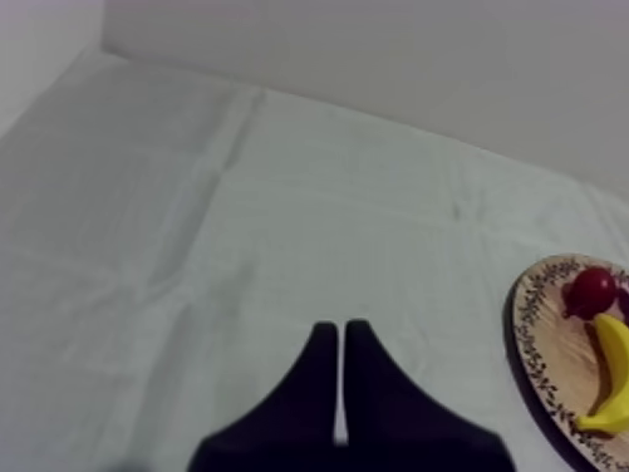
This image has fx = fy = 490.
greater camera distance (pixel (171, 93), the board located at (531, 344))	pixel (171, 93)
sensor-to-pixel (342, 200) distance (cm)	50.2
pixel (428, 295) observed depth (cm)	42.5
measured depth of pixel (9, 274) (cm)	32.3
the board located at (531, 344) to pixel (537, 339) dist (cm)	1.3
